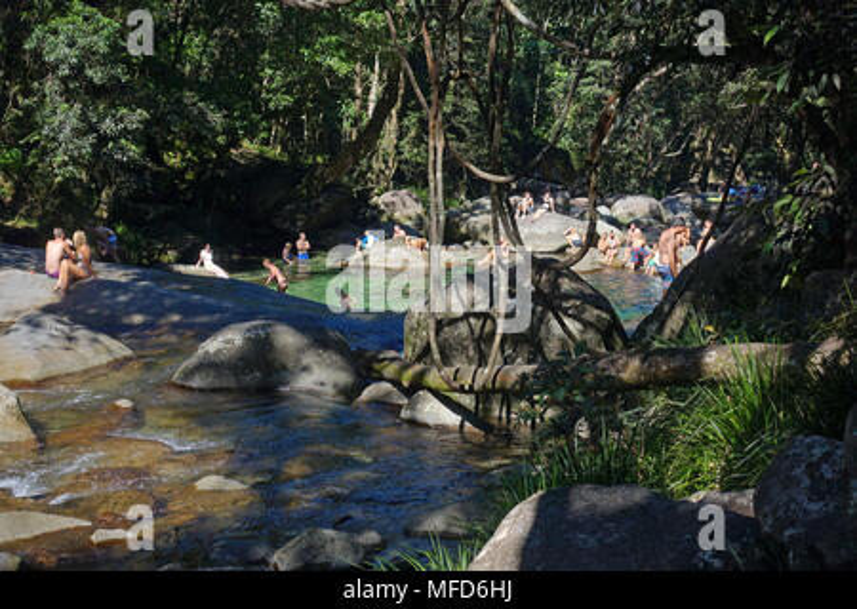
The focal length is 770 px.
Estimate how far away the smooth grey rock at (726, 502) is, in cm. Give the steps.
Opposite edges: (687, 500), (754, 500)
Physical span ~ 37.5 cm
Apparent span = 754 - 687 = 67 px
Depth = focal length * physical span / apparent span = 770 * 37.5 / 67 = 431.0 cm
